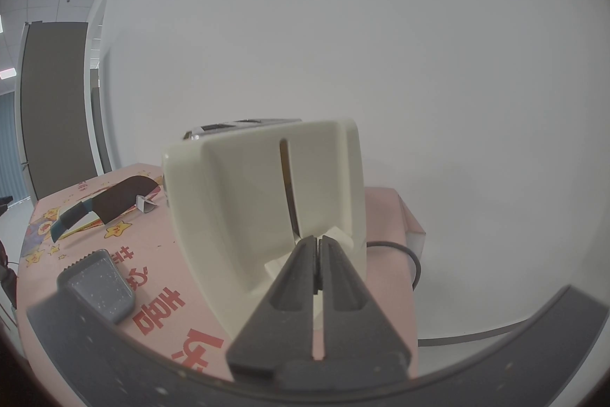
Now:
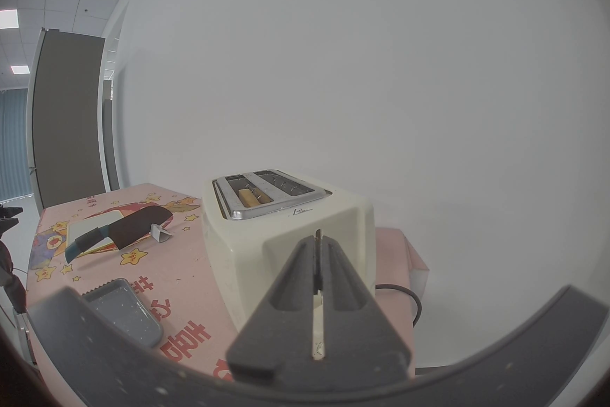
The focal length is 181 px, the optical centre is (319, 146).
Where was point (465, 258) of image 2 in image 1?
[463, 221]
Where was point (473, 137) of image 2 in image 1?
[469, 89]
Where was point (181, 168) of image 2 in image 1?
[169, 142]
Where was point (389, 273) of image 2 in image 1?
[383, 233]
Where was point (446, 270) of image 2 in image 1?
[444, 234]
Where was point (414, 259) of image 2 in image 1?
[410, 221]
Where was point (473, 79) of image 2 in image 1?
[467, 30]
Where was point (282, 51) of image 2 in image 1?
[265, 7]
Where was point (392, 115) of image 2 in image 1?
[381, 65]
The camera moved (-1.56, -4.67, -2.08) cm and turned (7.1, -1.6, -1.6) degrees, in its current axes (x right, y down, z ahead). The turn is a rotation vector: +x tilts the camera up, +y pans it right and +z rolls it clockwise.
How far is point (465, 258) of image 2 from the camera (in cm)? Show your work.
Same point in image 1: (463, 221)
Lens distortion: too large to triangulate
Depth by eye ≈ 31.2 cm
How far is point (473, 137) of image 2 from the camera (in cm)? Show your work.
Same point in image 1: (469, 89)
Lens distortion: too large to triangulate
Depth by eye ≈ 30.2 cm
